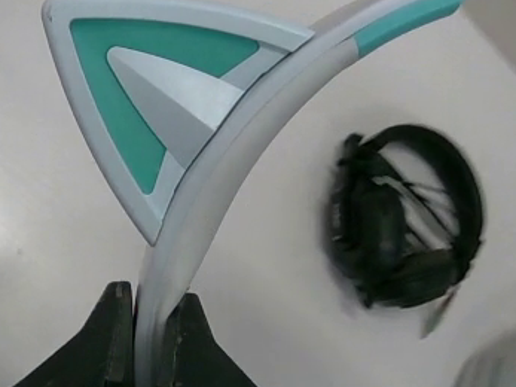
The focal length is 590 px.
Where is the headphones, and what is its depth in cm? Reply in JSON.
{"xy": [393, 267], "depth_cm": 50.1}
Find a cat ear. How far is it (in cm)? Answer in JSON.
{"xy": [155, 70], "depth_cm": 11.7}
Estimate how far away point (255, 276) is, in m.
0.526
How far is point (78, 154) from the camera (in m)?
0.482
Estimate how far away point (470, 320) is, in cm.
60.9
